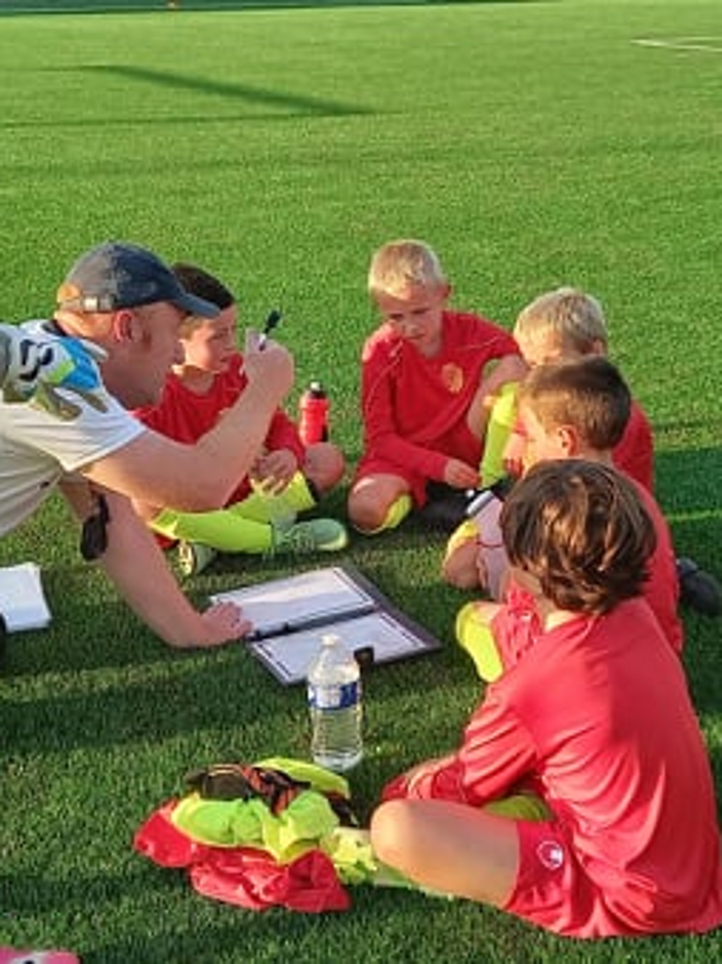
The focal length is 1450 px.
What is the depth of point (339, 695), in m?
3.723
